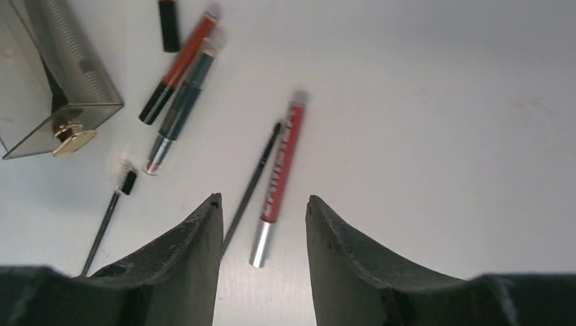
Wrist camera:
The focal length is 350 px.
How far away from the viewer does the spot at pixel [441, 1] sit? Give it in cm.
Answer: about 23.2cm
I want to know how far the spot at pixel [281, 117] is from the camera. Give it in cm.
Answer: about 26.9cm
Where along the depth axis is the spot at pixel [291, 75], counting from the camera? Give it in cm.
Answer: about 26.2cm
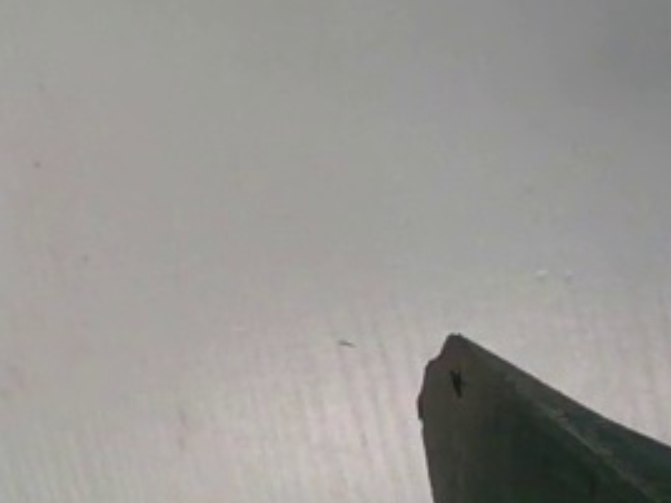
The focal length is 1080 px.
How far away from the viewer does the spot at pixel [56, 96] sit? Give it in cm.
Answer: about 24.0cm
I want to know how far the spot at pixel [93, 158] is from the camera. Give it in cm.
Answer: about 24.2cm
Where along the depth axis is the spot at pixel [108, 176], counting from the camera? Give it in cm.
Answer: about 24.1cm
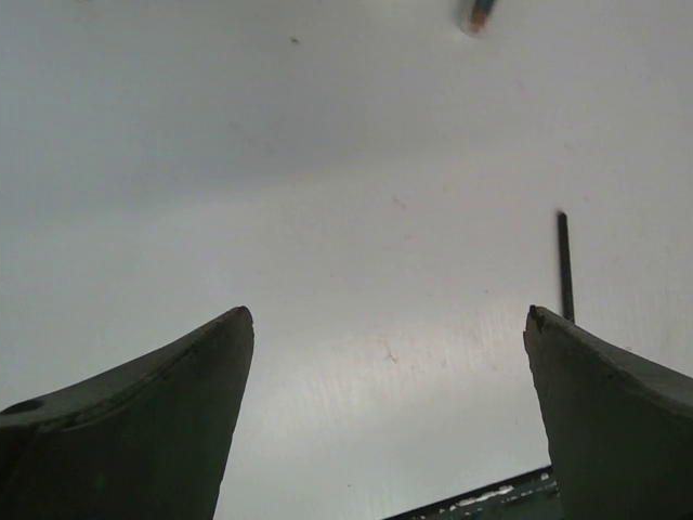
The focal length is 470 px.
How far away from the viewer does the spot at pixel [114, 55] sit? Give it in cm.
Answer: about 24.9cm
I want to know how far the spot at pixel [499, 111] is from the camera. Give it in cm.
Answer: about 27.5cm
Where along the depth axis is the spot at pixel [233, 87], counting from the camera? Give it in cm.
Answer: about 25.7cm
